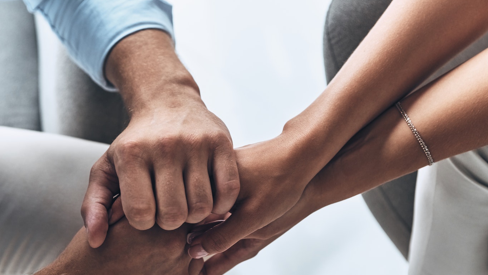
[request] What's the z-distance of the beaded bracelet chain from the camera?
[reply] 0.731 m.
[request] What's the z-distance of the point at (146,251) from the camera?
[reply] 0.720 m.
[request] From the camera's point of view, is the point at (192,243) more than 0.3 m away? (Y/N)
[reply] Y.
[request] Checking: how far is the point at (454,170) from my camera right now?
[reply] 0.748 m.
